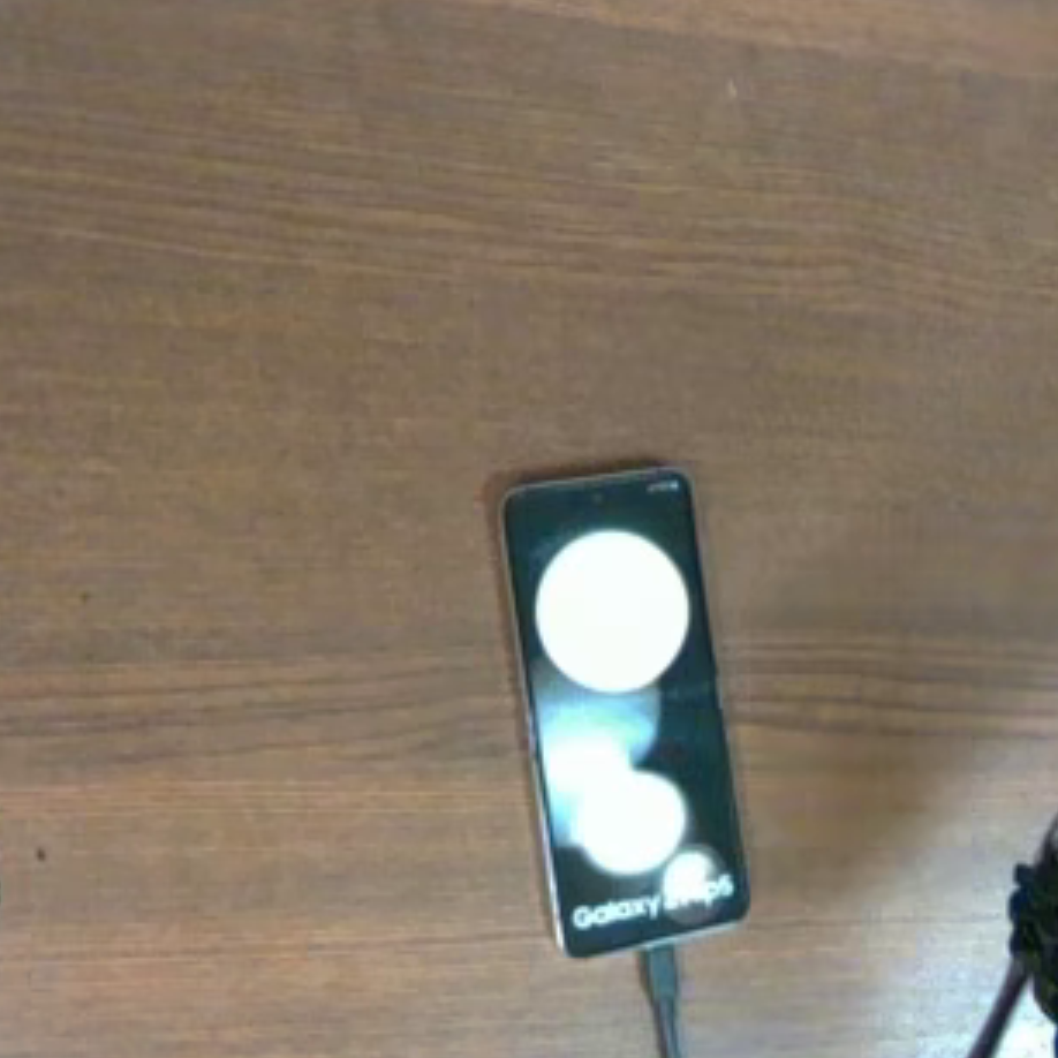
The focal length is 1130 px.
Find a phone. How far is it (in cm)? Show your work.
Pixel: (648, 883)
Opposite edges: (591, 478), (655, 940)
Size in the image = sqrt((655 - 591)^2 + (940 - 478)^2) = 466 px
Real size: about 16.4 cm
Depth = focal length * real size / size in the image = 1130 * 16.4 / 466 = 39.8 cm
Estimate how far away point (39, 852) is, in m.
0.36
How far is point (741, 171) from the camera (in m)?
0.44
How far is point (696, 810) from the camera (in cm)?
40.2
